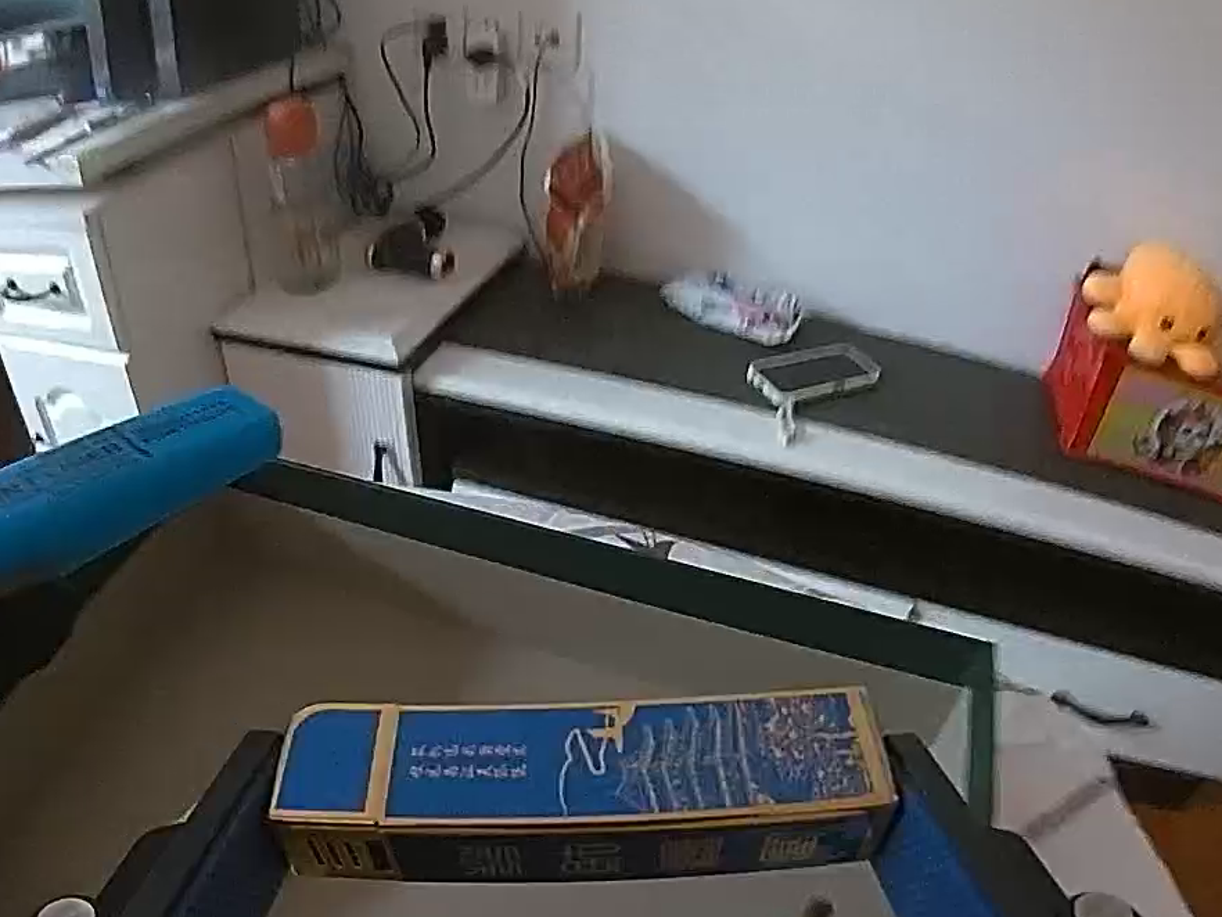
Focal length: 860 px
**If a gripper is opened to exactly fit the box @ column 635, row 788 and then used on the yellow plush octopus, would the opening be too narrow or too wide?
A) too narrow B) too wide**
A)

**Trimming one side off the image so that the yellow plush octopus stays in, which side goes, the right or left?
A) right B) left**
B)

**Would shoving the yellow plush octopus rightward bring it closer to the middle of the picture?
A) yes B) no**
B)

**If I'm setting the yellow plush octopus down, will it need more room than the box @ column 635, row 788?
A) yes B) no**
A)

